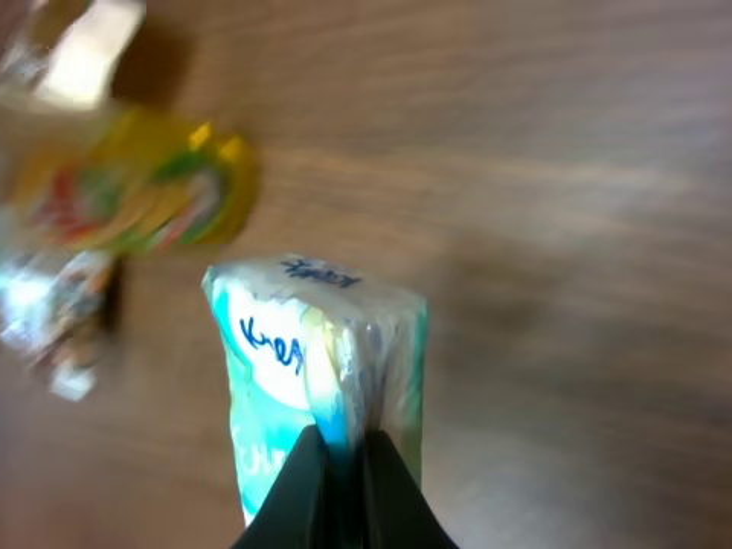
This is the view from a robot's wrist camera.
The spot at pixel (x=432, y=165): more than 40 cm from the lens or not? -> Nope.
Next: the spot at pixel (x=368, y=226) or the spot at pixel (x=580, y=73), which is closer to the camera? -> The spot at pixel (x=580, y=73).
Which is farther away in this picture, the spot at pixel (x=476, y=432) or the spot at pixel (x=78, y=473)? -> The spot at pixel (x=78, y=473).
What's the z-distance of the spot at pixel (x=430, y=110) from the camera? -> 20.5 cm.
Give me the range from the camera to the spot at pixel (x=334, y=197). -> 22.9 cm.
